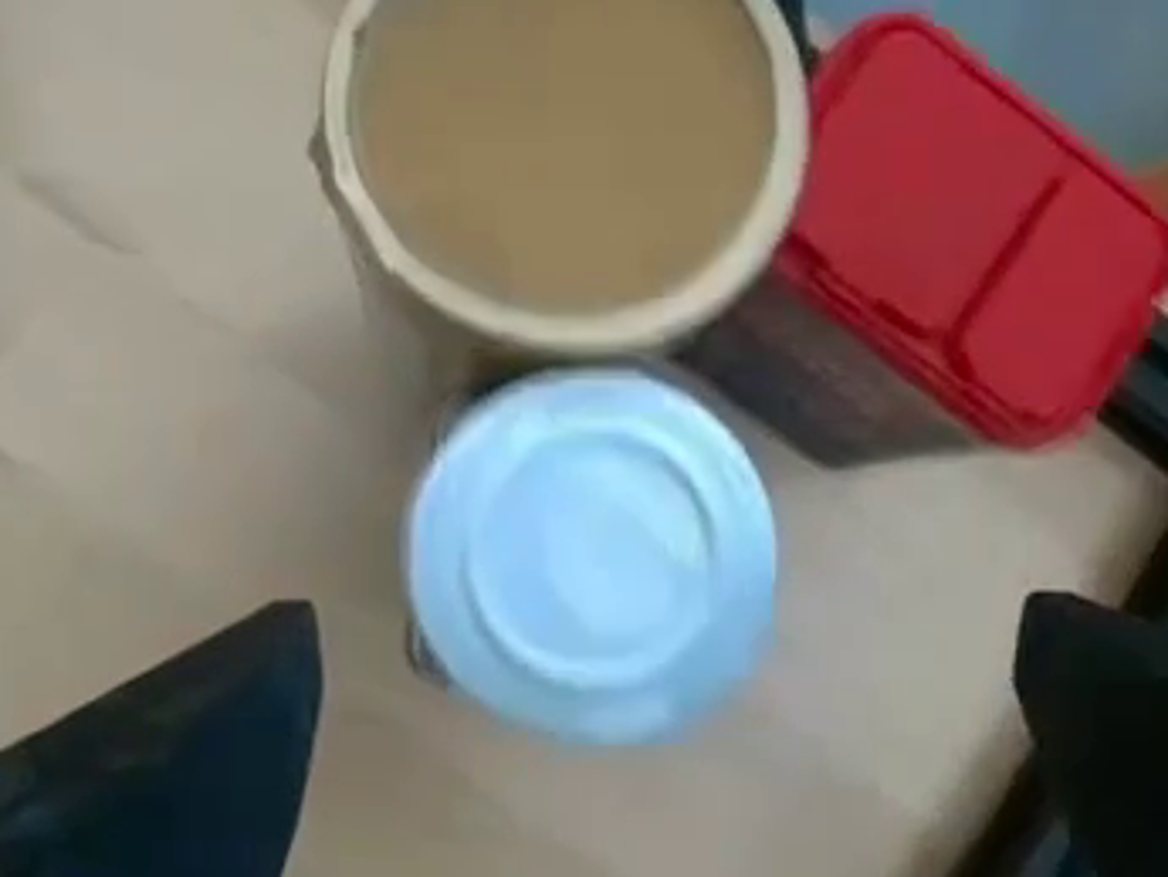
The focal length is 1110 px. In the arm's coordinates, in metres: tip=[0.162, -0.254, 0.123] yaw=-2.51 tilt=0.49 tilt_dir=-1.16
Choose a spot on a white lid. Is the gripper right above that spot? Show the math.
White lid: at (590, 529)
Where the gripper would land: (628, 655)
Error right in the picture ≈ -0.004 m
Error up in the picture ≈ 0.014 m
Picture right, in the arm's axes = (cos(yaw), sin(yaw)) = (cos(-2.51), sin(-2.51)) = (-0.807, -0.590)
Picture up, in the arm's axes = (-sin(yaw), cos(yaw)) = (0.590, -0.807)
Move = error right * picture right + error up * picture up = -0.004 * (-0.807, -0.590) + 0.014 * (0.590, -0.807) = (0.011, -0.009) m
New position = tip + move = (0.162, -0.254) + (0.011, -0.009) = (0.173, -0.263) m
Distance to move = sqrt(0.011^2 + (-0.009)^2) = 0.014 m
Lined up (within 0.02 m)? 0.014 < 0.02, so yes
